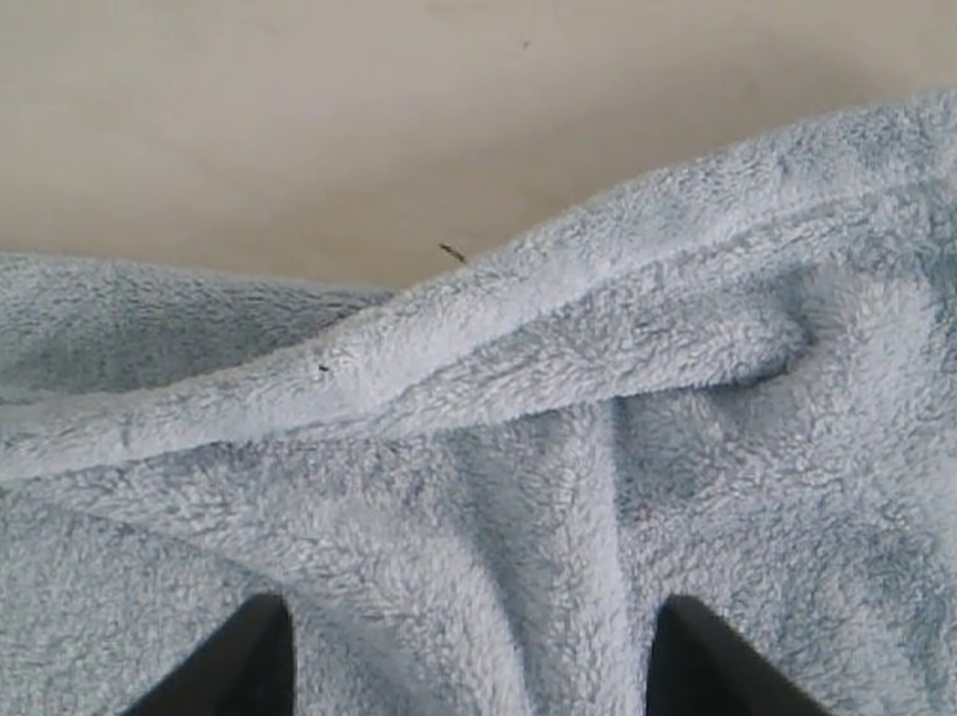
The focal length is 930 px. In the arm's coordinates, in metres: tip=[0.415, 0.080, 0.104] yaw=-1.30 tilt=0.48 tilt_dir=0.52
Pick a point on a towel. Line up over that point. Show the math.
Towel: at (776, 383)
Spot straight below the gripper: (524, 600)
Offset right in the picture ≈ 0.058 m
Offset up in the picture ≈ 0.053 m
Picture right, in the arm's axes = (cos(yaw), sin(yaw)) = (cos(-1.30), sin(-1.30)) = (0.267, -0.964)
Picture up, in the arm's axes = (-sin(yaw), cos(yaw)) = (0.964, 0.267)
Move = offset right × picture right + offset up × picture up = 0.058 × (0.267, -0.964) + 0.053 × (0.964, 0.267) = (0.067, -0.042) m
New position = tip + move = (0.415, 0.080) + (0.067, -0.042) = (0.482, 0.038) m
Distance to move = √(0.067² + (-0.042)²) = 0.079 m
Lined up before moving (within 0.02 m)? 0.079 ≥ 0.02, so no
